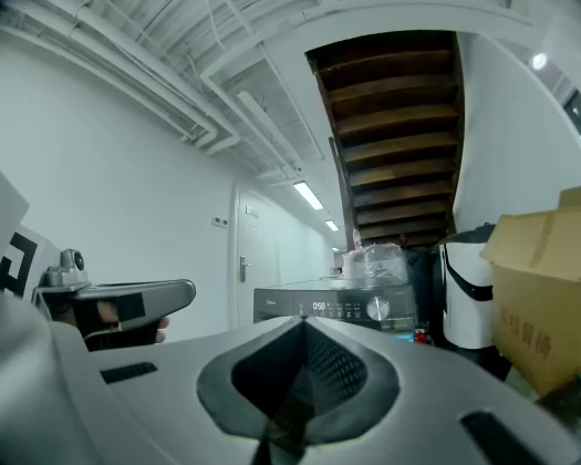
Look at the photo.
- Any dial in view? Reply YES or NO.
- YES.
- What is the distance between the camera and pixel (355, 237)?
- I'd estimate 154 centimeters.
